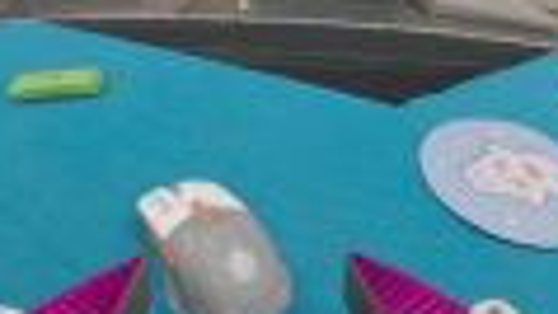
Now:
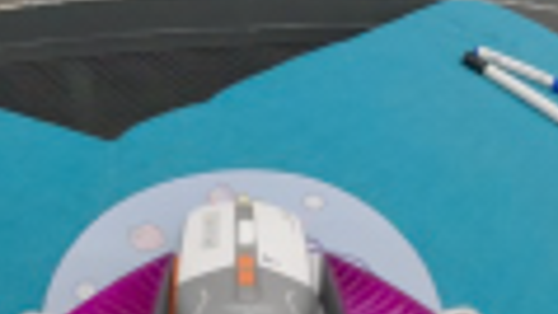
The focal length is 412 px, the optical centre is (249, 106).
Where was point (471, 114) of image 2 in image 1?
out of view
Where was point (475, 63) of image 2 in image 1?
out of view
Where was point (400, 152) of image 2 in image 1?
[553, 125]
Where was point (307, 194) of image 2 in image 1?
[519, 133]
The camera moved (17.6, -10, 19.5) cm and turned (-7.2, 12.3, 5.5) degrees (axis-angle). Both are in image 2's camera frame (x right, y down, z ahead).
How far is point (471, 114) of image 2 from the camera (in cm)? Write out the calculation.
Same point in image 1: out of view, so can't triangulate
Estimated depth ≈ 34.0 cm
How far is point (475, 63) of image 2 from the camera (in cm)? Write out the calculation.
Same point in image 1: out of view, so can't triangulate
Estimated depth ≈ 40.7 cm
